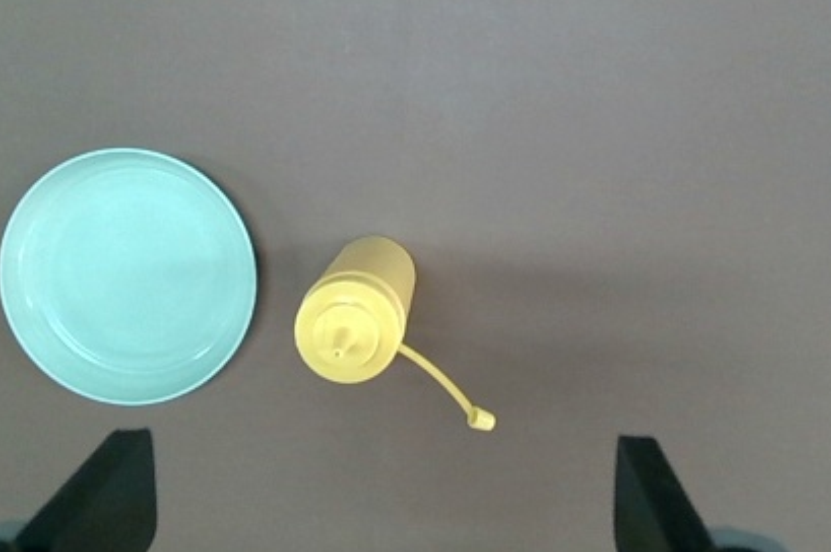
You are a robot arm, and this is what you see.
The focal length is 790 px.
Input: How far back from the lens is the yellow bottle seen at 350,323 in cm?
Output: It's about 44.6 centimetres away.
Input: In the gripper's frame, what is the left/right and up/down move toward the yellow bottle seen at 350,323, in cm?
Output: To center the yellow bottle seen at 350,323 on the tool axis, the gripper moves 4.0 centimetres left and 6.0 centimetres down.
